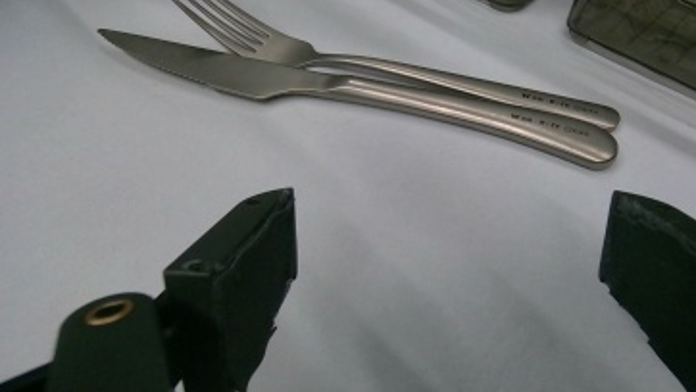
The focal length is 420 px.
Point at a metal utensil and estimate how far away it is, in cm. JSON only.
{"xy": [562, 137], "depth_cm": 15.1}
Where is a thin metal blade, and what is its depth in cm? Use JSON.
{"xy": [258, 79], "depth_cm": 17.4}
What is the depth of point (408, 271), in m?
0.127
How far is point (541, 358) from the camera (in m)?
0.111
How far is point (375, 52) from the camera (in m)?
0.189
